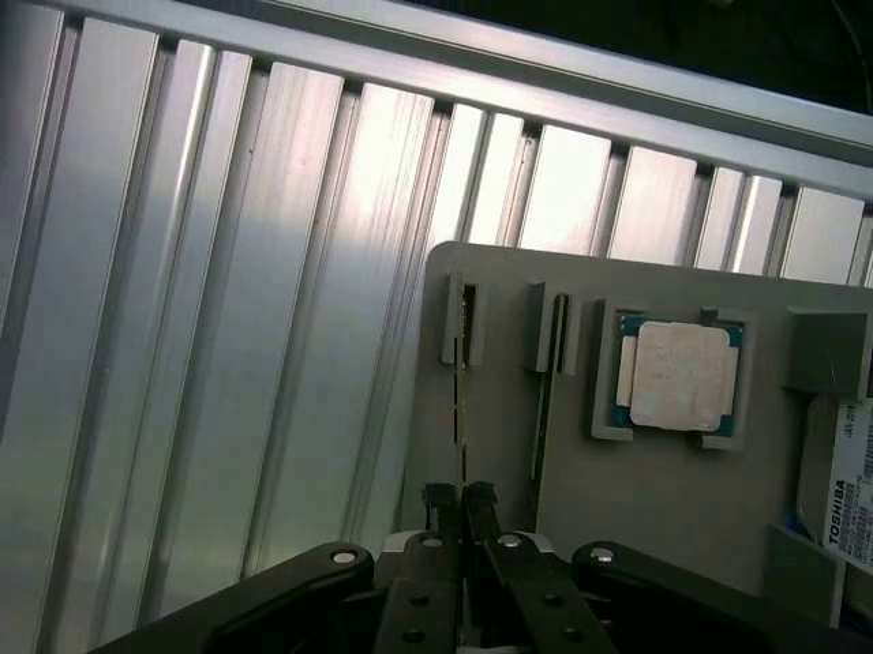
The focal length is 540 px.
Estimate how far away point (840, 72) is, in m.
1.09
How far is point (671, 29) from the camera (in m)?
1.05
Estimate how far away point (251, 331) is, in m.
0.23
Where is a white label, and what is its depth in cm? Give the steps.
Position in the image: (850, 496)
Edges: (847, 402), (847, 560)
Apparent span = 560 - 402 = 158 px
True span ≈ 5.9 cm
Depth = focal length × true span / apparent span = 540 × 5.9 / 158 = 20.2 cm
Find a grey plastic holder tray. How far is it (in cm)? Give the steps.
Position in the image: (692, 503)
Edges: (416, 394), (800, 439)
Apparent span = √((800 - 416)² + (439 - 394)²) = 387 px
True span ≈ 17.0 cm
Depth = focal length × true span / apparent span = 540 × 17.0 / 387 = 23.7 cm
